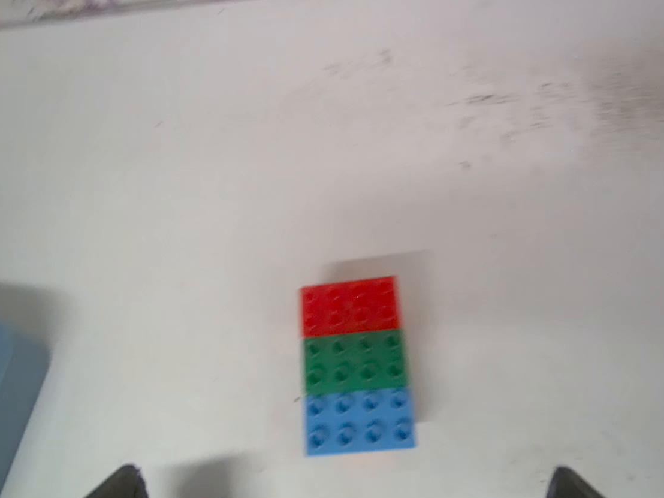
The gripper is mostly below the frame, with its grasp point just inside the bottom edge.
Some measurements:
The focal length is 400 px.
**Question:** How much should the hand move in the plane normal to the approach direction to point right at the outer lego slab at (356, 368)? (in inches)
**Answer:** 0.4 inches to the right and 2.9 inches down

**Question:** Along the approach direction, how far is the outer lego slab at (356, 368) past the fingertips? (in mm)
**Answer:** approx. 127 millimetres

